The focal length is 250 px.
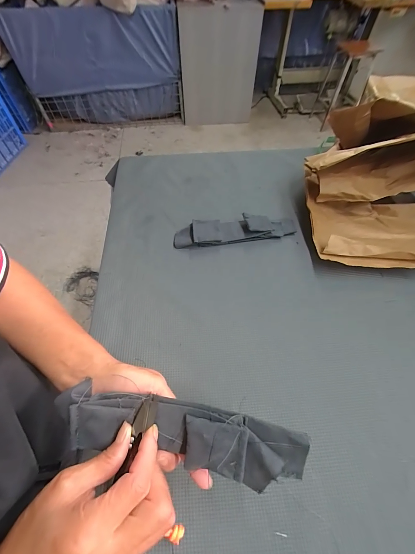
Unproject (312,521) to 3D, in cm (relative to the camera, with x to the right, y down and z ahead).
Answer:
(10.8, 24.9, 25.0)

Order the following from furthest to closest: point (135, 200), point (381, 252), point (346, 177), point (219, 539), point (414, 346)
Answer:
point (135, 200), point (346, 177), point (381, 252), point (414, 346), point (219, 539)

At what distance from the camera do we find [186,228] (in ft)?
1.49

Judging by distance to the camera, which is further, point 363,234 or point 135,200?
point 135,200

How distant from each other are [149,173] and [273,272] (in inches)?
15.14

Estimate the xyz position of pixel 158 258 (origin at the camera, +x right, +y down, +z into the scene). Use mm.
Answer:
(-86, -32, 436)

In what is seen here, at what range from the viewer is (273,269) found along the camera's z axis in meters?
0.42

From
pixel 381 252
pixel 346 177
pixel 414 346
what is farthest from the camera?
pixel 346 177

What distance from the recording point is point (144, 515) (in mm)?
156

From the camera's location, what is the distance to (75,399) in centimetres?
20.3

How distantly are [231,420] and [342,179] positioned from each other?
1.424ft

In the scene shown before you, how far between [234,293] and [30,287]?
27.2cm

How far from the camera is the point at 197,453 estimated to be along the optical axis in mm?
197

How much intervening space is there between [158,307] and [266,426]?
0.24 m

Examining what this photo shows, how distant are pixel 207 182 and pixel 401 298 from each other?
433 mm

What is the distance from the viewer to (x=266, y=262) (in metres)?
0.43

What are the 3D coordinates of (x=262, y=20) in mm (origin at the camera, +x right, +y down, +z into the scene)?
(397, -1845, 1766)

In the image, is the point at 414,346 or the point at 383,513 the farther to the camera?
the point at 414,346

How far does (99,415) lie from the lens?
7.89 inches

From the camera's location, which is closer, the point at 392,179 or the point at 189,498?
the point at 189,498

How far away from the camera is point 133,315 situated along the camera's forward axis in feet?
1.22

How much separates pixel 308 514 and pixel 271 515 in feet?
0.12

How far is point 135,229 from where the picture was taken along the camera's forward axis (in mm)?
470
